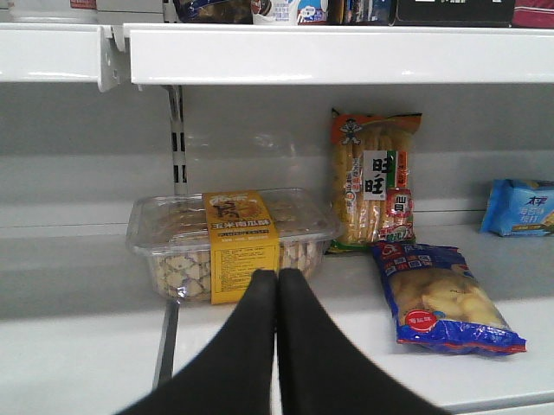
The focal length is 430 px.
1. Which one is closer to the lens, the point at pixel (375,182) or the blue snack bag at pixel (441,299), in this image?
blue snack bag
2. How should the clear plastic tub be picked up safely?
Hold it gently by its sides and keep it level so the thin plastic doesn't get crushed or pop open.
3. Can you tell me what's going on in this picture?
White shelves hold packaged foods, including a clear plastic tub with a yellow-orange label and several colourful bags, with a dark gripper shape in the foreground.
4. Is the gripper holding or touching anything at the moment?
It doesn't appear to be holding anything.
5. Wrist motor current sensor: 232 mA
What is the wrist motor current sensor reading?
It reads 232 mA.
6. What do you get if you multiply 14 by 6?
It's 84.
